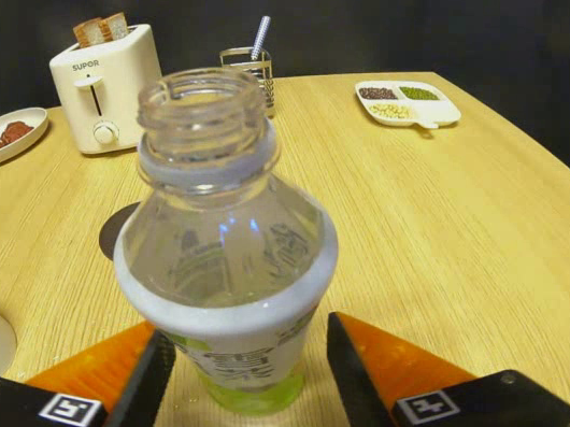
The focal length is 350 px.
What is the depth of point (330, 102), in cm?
56.2
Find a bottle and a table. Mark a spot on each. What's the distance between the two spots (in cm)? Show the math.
Bottle: pixel (225, 248), depth: about 8.8 cm
Table: pixel (468, 237), depth: about 28.9 cm
Gap in the image plane: about 22.0 cm
Depth gap = 28.9 - 8.8 = 20.1 cm
Straight-line distance = sqrt(gap in the image plane^2 + depth gap^2) = sqrt(22.0^2 + 20.1^2) = 29.8 cm
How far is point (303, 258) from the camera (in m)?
0.095
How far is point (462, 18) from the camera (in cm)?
58.7
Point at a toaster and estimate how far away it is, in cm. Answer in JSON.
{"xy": [103, 87], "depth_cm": 39.5}
